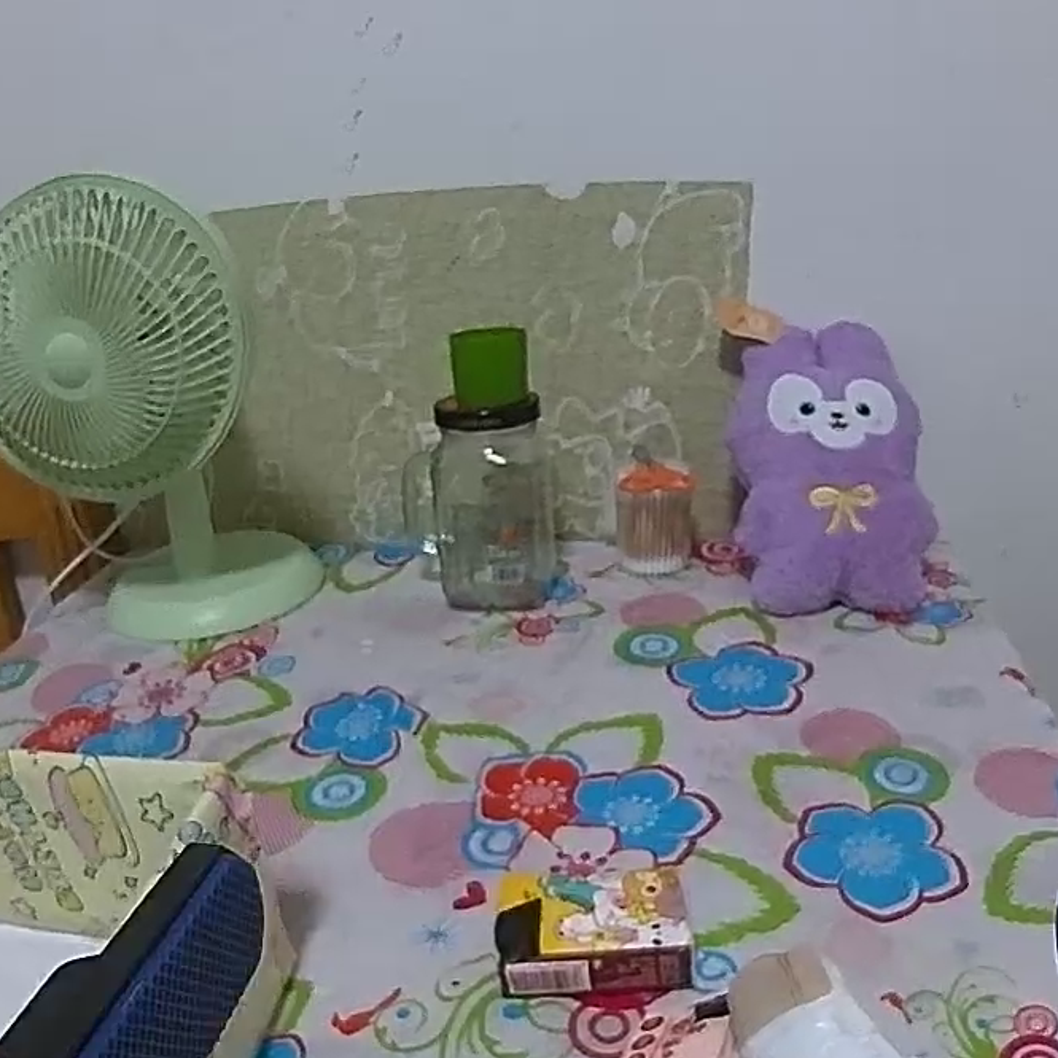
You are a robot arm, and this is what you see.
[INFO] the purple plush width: 123 millimetres.
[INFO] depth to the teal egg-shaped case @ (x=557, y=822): Teal egg-shaped case not visible.
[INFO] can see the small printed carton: 1.
